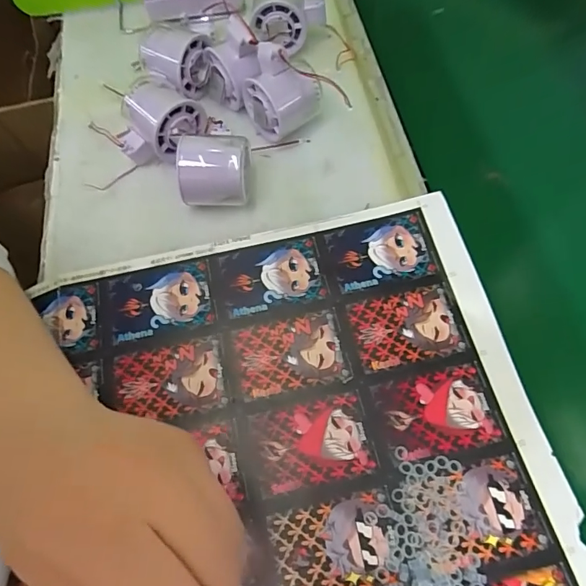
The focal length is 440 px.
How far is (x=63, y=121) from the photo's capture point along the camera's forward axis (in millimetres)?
458

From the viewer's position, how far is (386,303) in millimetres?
353

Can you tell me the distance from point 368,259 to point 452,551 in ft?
0.706

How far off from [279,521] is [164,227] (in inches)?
9.96

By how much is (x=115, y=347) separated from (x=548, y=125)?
4.246 ft

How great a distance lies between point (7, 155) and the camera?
0.748 meters

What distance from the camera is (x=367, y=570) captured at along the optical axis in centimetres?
27.8

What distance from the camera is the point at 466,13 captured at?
40.97 inches

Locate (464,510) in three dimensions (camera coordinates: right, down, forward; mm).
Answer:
(112, 142, 290)

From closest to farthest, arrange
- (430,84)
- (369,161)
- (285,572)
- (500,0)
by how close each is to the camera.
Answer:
1. (285,572)
2. (369,161)
3. (500,0)
4. (430,84)

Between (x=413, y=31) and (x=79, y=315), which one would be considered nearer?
(x=79, y=315)

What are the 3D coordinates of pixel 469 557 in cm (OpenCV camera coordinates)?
(11.1, 16.6, 27.8)

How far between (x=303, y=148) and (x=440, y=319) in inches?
8.22

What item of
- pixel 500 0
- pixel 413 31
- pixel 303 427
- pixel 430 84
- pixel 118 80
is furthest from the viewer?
pixel 430 84

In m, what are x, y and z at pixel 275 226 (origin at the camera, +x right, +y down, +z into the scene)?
(-0.015, -0.058, 0.385)

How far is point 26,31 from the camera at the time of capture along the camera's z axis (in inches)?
30.69

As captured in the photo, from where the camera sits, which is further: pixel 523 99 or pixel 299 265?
pixel 523 99

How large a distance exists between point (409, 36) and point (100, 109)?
3.284ft

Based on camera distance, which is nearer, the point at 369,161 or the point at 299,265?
the point at 299,265

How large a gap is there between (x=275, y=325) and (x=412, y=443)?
5.17 inches

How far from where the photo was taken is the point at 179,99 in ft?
1.253

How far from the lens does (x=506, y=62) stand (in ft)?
3.654

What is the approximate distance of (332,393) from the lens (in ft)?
1.074
